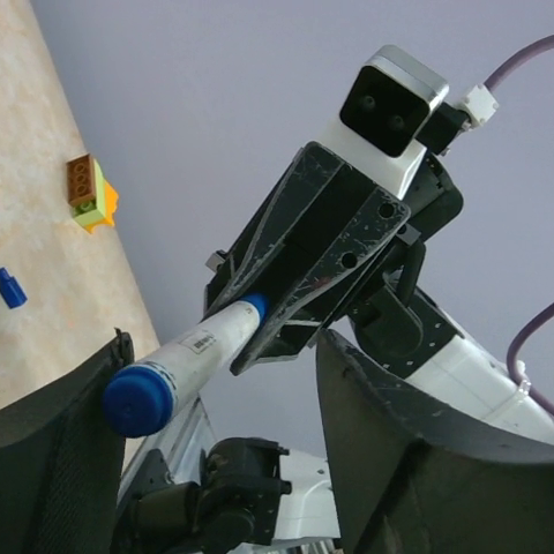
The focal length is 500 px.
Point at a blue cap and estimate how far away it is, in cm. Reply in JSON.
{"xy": [136, 398], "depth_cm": 10.0}
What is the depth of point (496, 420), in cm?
38.0
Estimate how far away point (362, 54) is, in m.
0.664
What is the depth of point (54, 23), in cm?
70.9
